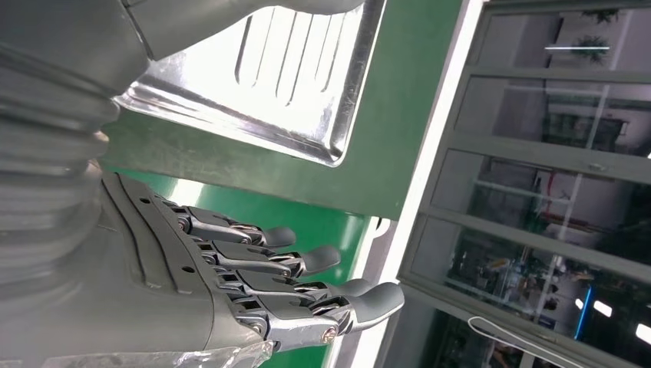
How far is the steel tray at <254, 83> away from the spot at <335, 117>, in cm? approximately 9.9 cm
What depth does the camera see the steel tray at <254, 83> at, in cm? approximately 24.8 cm
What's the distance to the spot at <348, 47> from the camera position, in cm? approximately 31.2 cm
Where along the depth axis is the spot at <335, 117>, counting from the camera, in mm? approximately 323 mm
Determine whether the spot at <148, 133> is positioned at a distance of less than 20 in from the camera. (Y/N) Y
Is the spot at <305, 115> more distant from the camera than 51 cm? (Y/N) N
